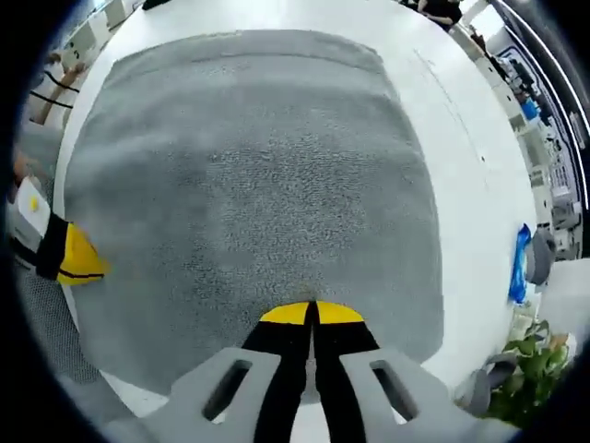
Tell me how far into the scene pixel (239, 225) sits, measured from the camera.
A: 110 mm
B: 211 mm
A
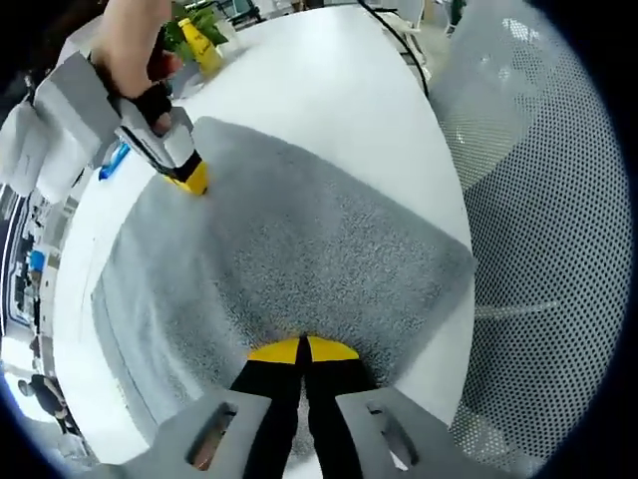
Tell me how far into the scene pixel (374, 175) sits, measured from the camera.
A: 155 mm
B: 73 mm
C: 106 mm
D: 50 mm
A
